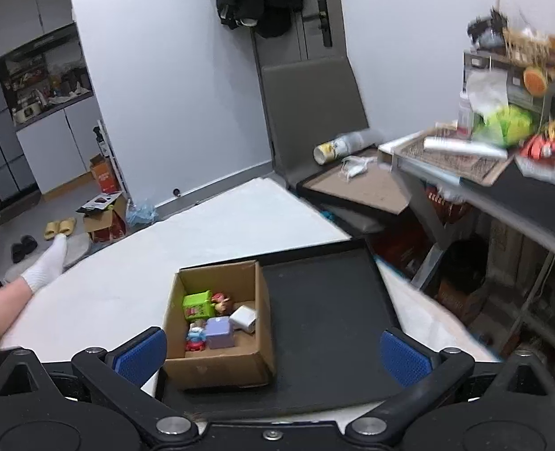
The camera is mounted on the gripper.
**Question:** How far back from the lens is the spot at pixel column 3, row 151, in millimeters?
**Answer:** 2497

**Question:** How far back from the lens is the spot at pixel column 266, row 233, in millimeters?
**Answer:** 832

**Question:** How far back from the lens is the spot at pixel column 210, row 249, in millimeters?
**Answer:** 817

